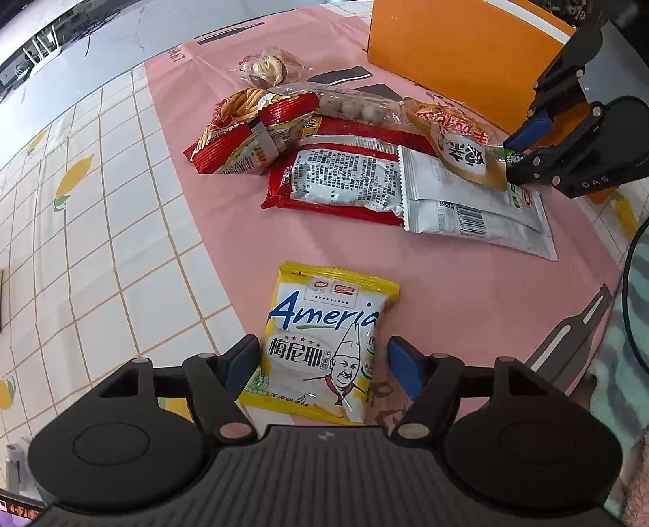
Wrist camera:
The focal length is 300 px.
Input: The tiled cloth near (81, 243) further away than the surface at (540, 78)?
[1] Yes [2] No
Output: [1]
Input: What is the distance between the surface at (176, 188) and the tiled cloth near (81, 243), measured point to point?
[1] 8.2 inches [2] 3.7 inches [3] 17.8 inches [4] 38.9 inches
Output: [2]
Input: How far back from the surface at (183, 231) is the surface at (140, 156) along the optical axis?
[1] 0.7 inches [2] 1.1 inches
Output: [2]
Input: In this image, which is closer: the surface at (388, 60) or the surface at (227, 259)?
[1] the surface at (388, 60) [2] the surface at (227, 259)
Output: [2]
Input: What is the depth value of the surface at (176, 188)?
[1] 13.0 inches [2] 7.9 inches [3] 4.9 inches
Output: [2]
Input: Next, the distance between the surface at (540, 78) and the surface at (183, 231).
[1] 23.6 inches [2] 5.4 inches [3] 11.3 inches [4] 49.3 inches
Output: [3]
Input: Measure how far the surface at (388, 60) and the surface at (227, 259) are from each other.
[1] 10.0 inches [2] 4.8 inches
Output: [1]
Input: Is the surface at (497, 196) more distant from the camera than 10 inches?
[1] No [2] Yes
Output: [1]
